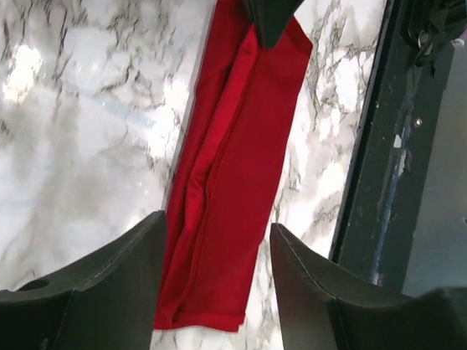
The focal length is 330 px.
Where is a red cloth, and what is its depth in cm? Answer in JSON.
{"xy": [225, 185], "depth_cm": 24.1}
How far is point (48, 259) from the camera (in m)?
0.194
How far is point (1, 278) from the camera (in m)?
0.182
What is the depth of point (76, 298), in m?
0.066
